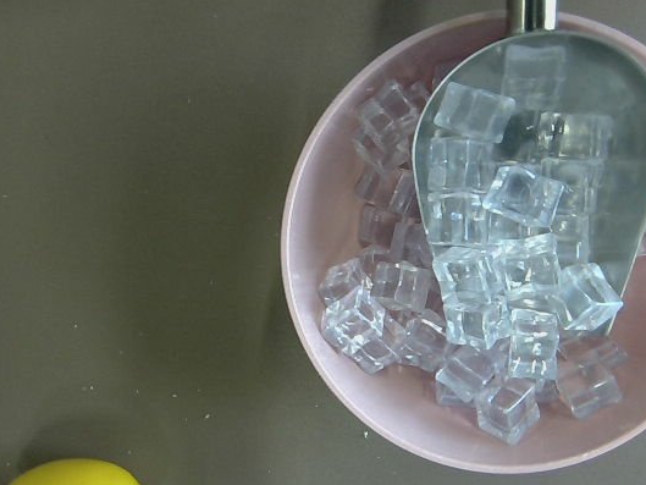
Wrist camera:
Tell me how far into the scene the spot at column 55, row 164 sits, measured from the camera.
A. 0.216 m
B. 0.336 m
B.
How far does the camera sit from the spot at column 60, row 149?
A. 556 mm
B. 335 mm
B.
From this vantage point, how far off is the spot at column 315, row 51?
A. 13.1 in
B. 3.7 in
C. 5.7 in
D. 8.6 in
A.
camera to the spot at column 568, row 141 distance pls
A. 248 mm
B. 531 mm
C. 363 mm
A.
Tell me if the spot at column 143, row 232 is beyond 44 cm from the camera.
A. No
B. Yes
A.
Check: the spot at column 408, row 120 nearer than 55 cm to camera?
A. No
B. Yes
B.
